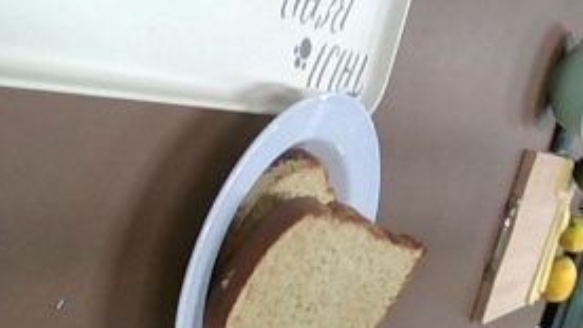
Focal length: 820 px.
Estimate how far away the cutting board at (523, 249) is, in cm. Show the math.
Physical span ~ 23.8 cm
Opposite edges: (501, 315), (555, 155)
Span in pixels = sqrt((555 - 501)**2 + (315 - 155)**2) = 169 px
Depth = focal length * physical span / span in pixels = 820 * 23.8 / 169 = 115.5 cm
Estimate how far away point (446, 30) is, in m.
0.689
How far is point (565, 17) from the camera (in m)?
1.017
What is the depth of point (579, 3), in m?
1.058
